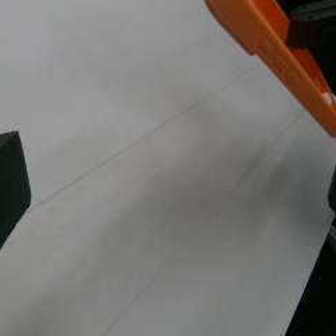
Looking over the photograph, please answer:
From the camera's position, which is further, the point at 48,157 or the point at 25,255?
the point at 48,157

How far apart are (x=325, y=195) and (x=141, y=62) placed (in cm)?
26.7

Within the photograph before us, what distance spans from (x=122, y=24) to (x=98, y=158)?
187mm

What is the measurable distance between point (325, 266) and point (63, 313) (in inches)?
11.28

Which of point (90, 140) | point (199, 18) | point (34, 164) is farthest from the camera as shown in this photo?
point (199, 18)

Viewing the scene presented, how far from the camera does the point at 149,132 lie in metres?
0.284

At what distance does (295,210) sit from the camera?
0.331 meters

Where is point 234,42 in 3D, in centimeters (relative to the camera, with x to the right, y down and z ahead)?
(9.9, -18.7, 45.2)

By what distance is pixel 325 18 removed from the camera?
200mm

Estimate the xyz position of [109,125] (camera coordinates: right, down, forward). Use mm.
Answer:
(-51, -38, 266)

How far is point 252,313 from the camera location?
0.243 m

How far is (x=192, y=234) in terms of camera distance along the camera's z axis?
0.828 feet

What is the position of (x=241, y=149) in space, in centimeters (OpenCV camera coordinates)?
(8.1, -2.1, 33.6)

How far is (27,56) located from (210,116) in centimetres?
19.2

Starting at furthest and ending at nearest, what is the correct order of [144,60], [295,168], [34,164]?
1. [295,168]
2. [144,60]
3. [34,164]

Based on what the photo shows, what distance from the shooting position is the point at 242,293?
248 millimetres

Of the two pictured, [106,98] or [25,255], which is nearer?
[25,255]

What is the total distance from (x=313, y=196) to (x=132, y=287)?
0.819 ft

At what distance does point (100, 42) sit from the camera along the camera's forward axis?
31.3 cm

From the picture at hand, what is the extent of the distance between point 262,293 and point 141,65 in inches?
9.92

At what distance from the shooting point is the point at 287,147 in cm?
38.2

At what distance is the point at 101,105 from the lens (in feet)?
0.894

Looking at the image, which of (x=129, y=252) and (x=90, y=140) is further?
(x=90, y=140)
